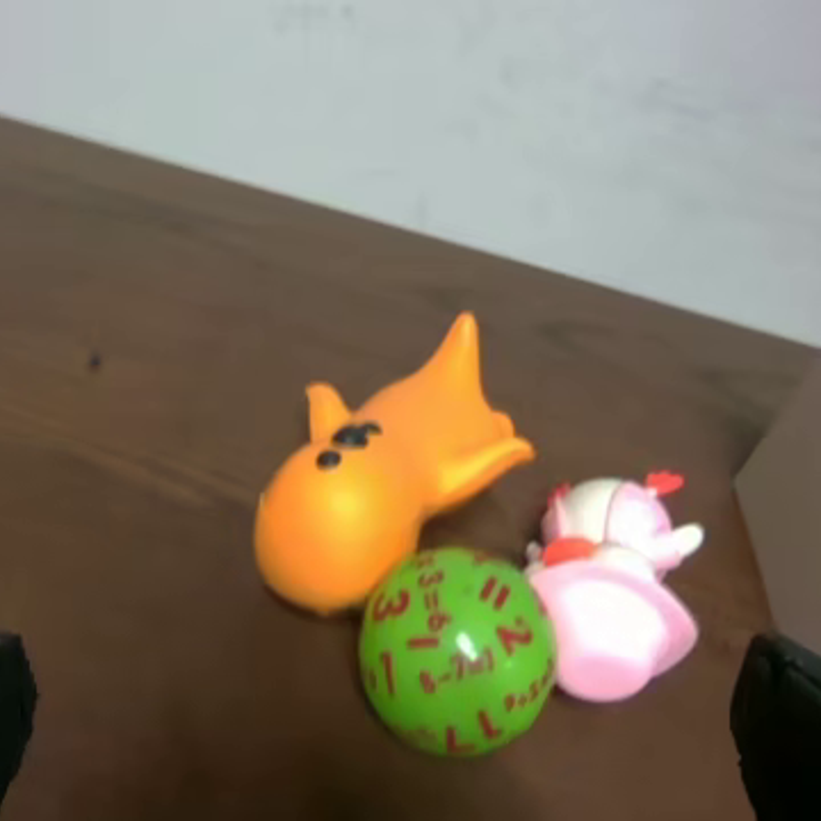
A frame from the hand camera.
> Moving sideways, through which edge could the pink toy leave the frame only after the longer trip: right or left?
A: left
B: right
A
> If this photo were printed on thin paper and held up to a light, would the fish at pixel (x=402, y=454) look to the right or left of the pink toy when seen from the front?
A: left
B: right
A
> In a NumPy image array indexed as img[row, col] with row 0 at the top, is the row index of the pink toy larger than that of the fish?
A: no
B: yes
B
